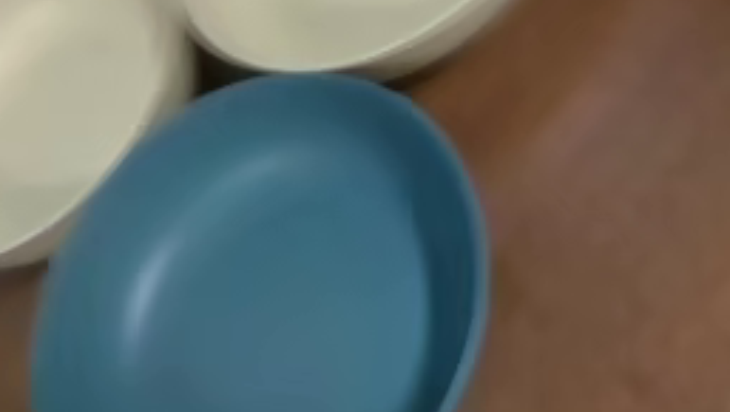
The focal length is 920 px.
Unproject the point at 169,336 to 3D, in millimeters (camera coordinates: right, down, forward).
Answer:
(-88, 58, 424)

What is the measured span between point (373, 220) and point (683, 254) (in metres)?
0.13

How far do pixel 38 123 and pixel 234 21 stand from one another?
14.1 cm

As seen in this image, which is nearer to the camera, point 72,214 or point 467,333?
point 467,333

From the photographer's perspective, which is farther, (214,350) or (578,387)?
(214,350)

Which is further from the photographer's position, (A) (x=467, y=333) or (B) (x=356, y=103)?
(B) (x=356, y=103)

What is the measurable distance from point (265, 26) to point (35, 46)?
0.16 meters

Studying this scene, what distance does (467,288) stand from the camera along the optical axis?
0.35 meters

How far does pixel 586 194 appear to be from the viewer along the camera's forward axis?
37.4cm

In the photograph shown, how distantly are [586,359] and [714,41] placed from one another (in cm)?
14.5

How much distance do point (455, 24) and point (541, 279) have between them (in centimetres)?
11.5

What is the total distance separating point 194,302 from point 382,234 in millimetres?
95

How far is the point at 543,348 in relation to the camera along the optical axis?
35.6 cm

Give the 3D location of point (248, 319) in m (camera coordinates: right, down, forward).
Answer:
(-0.051, 0.050, 0.413)

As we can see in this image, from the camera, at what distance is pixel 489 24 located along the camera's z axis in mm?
428

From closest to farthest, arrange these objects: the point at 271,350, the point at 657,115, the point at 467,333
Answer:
the point at 467,333
the point at 657,115
the point at 271,350

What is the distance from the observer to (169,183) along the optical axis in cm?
43.1

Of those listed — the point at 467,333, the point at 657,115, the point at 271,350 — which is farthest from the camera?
the point at 271,350

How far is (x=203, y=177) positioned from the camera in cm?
43.4

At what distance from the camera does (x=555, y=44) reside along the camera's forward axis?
41.0 centimetres

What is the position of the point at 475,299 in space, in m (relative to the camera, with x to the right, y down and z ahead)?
(0.041, 0.034, 0.338)

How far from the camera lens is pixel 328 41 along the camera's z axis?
461mm

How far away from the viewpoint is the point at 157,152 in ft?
1.39
